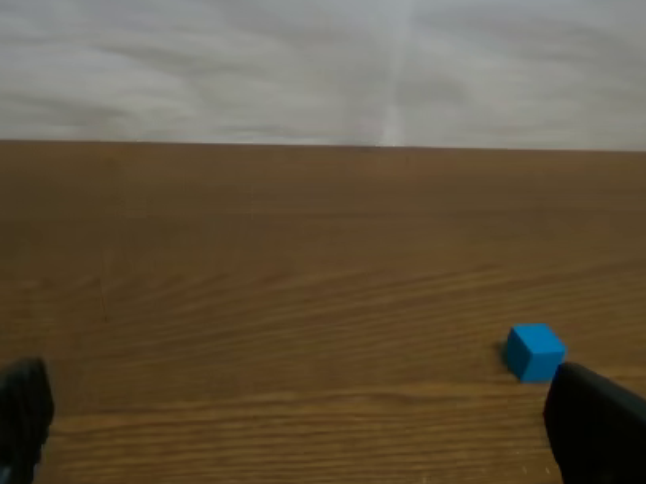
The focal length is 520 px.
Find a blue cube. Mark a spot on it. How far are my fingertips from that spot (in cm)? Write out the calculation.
Where the fingertips would meet: at (293, 394), depth ≈ 9.6 cm
Blue cube: at (535, 351), depth ≈ 33.2 cm
Ahead = object depth - fingertip depth = 33.2 - 9.6 = 23.6 cm
Right of the fingertips ≈ 15.7 cm
Down from the fingertips ≈ 6.0 cm
Distance = sqrt(ahead^2 + right^2 + down^2) = sqrt(23.6^2 + 15.7^2 + 6.0^2) = 29.0 cm
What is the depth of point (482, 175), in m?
0.633
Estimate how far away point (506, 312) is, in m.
0.405
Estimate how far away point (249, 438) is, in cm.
28.6
